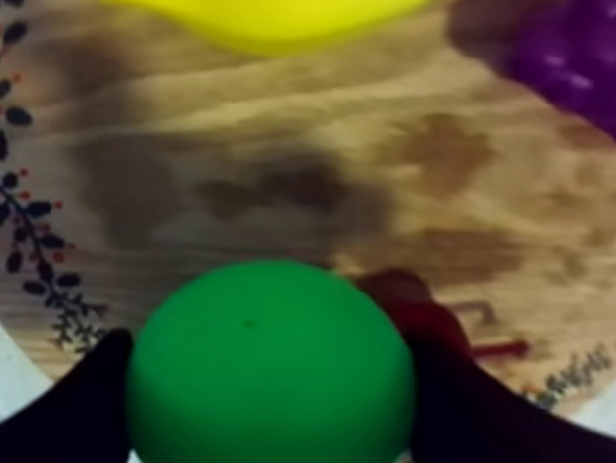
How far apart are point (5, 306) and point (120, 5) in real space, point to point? That's roughly 0.104 metres.
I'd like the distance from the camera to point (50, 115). About 0.148 metres from the camera.
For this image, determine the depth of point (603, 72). 0.138 metres or so.
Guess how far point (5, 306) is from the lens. About 0.167 metres from the camera.
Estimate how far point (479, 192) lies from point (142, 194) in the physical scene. Around 0.114 metres, point to point.
